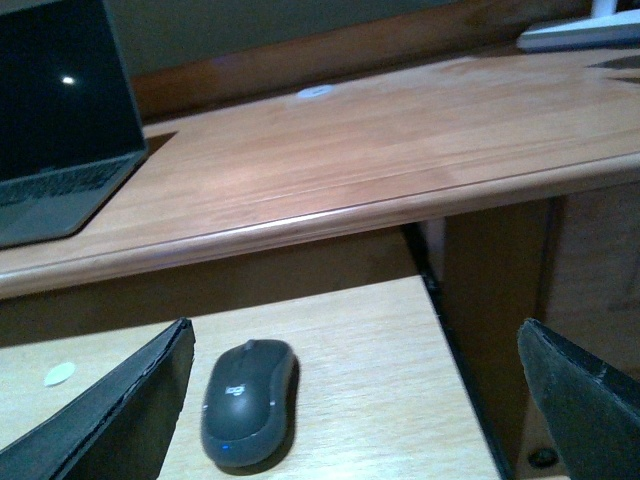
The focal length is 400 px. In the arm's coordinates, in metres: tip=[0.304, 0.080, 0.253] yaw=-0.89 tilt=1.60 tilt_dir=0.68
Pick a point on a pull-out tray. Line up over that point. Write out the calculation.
Pull-out tray: at (366, 424)
Going straight down, the gripper lands: below the image
Error right in the image ~ -0.013 m
Error up in the image ~ 0.083 m
Image right, in the arm's axes = (cos(yaw), sin(yaw)) = (cos(-0.89), sin(-0.89)) = (0.629, -0.777)
Image up, in the arm's axes = (-sin(yaw), cos(yaw)) = (0.777, 0.629)
Move = error right * image right + error up * image up = -0.013 * (0.629, -0.777) + 0.083 * (0.777, 0.629) = (0.056, 0.062) m
New position = tip + move = (0.304, 0.080) + (0.056, 0.062) = (0.360, 0.142) m
Length of the move = sqrt(0.056**2 + 0.062**2) = 0.084 m
Lined up already (within 0.02 m)? 0.084 >= 0.02, so no
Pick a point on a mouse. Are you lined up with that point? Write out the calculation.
Mouse: at (248, 403)
Going straight down, the gripper lands: below the image
Error right in the image ~ -0.078 m
Error up in the image ~ 0.082 m
Image right, in the arm's axes = (cos(yaw), sin(yaw)) = (cos(-0.89), sin(-0.89)) = (0.629, -0.777)
Image up, in the arm's axes = (-sin(yaw), cos(yaw)) = (0.777, 0.629)
Move = error right * image right + error up * image up = -0.078 * (0.629, -0.777) + 0.082 * (0.777, 0.629) = (0.015, 0.112) m
New position = tip + move = (0.304, 0.080) + (0.015, 0.112) = (0.319, 0.192) m
Length of the move = sqrt(0.015**2 + 0.112**2) = 0.113 m
Lined up (within 0.02 m)? 0.113 >= 0.02, so no
